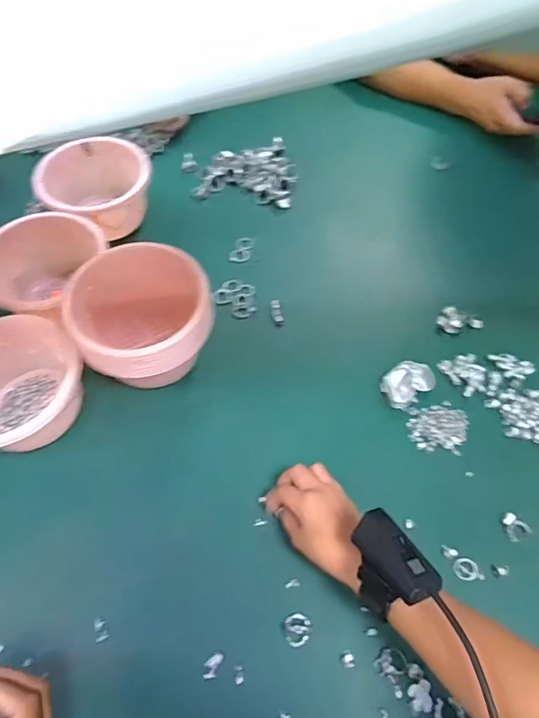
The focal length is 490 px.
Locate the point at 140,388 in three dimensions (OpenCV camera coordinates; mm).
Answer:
(-153, 35, 578)

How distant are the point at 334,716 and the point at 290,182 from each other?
0.67 m

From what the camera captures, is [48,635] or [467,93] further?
[467,93]

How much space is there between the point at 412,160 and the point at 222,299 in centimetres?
49.0

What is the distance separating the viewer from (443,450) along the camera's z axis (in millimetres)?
552

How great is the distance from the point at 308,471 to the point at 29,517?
0.30 metres

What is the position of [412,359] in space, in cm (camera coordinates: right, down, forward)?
(18.1, 0.0, 61.3)

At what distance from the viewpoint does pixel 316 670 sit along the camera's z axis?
443mm

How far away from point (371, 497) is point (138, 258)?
369mm

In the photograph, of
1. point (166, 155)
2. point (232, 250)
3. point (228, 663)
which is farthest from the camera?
point (166, 155)

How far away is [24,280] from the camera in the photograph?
64.3cm

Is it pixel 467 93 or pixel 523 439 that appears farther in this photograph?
pixel 467 93

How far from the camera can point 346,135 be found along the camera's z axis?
2.999ft

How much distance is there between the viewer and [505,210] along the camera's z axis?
803 mm

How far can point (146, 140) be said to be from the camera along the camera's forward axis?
823 mm

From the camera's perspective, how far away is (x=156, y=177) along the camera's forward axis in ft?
2.51

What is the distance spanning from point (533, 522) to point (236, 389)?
1.157ft

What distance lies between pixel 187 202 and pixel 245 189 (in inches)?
3.64

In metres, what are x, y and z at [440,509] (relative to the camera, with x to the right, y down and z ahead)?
(0.183, 0.162, 0.520)

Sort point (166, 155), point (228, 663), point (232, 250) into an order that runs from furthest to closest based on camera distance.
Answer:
1. point (166, 155)
2. point (232, 250)
3. point (228, 663)

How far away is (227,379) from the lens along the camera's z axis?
589 mm

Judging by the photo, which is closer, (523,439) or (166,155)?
(523,439)

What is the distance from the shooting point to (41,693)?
340 mm
